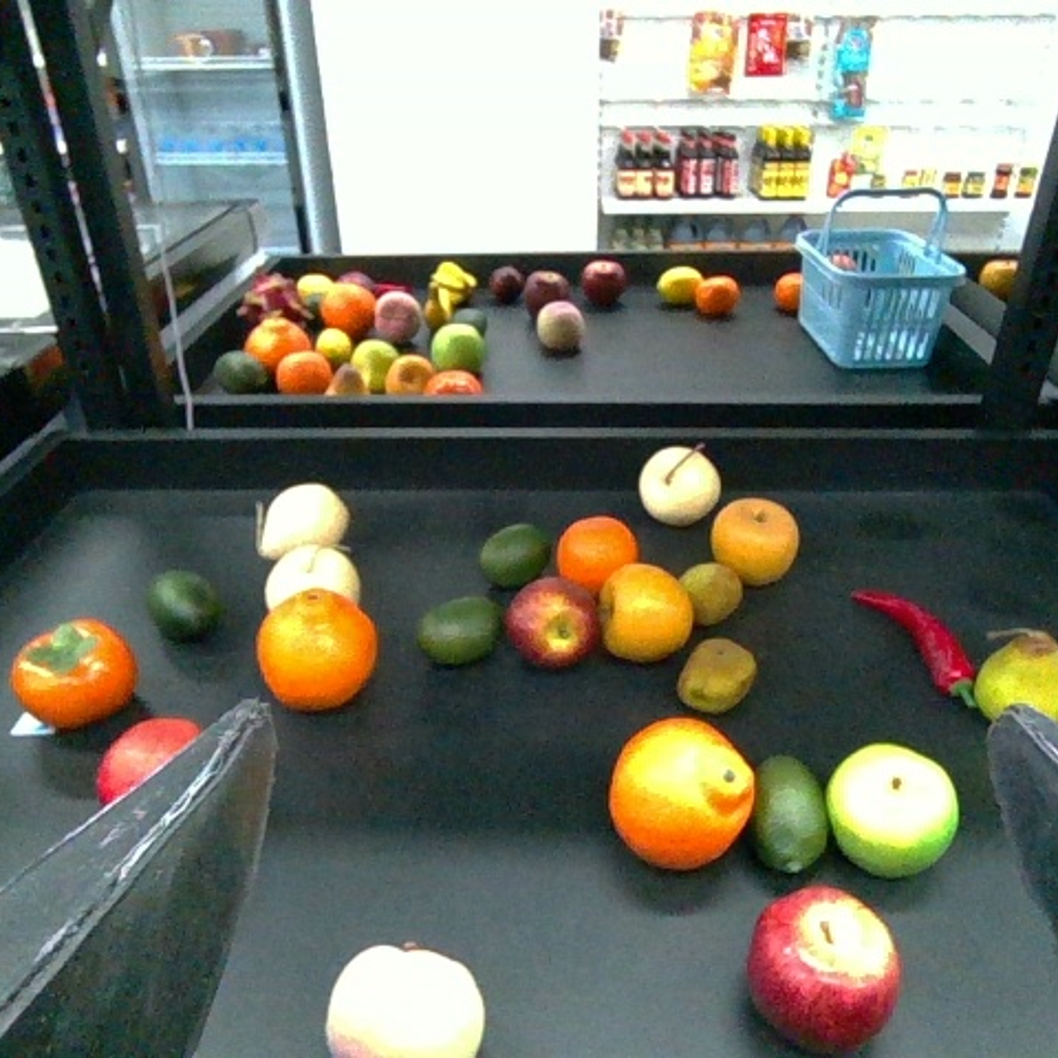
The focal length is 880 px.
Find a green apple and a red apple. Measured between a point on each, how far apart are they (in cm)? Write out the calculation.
Green apple: at (889, 810), depth ≈ 56.7 cm
Red apple: at (818, 966), depth ≈ 46.6 cm
Offset in the image plane ≈ 9.3 cm
Depth offset = 56.7 − 46.6 = 10.1 cm
Straight-line distance = √(offset in the image plane² + depth offset²) = √(9.3² + 10.1²) = 13.7 cm
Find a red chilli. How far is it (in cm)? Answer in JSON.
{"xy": [937, 640], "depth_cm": 76.3}
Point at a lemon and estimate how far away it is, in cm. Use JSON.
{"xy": [679, 287], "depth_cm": 168.1}
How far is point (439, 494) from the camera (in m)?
1.029
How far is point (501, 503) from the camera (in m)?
1.012
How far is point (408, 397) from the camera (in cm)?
113.5
